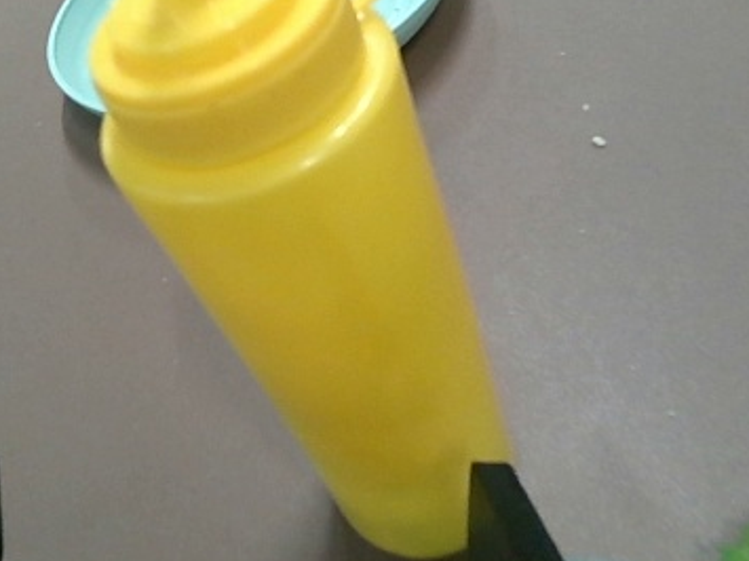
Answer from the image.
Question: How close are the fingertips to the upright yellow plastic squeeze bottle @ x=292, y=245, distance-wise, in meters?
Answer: 0.07 m

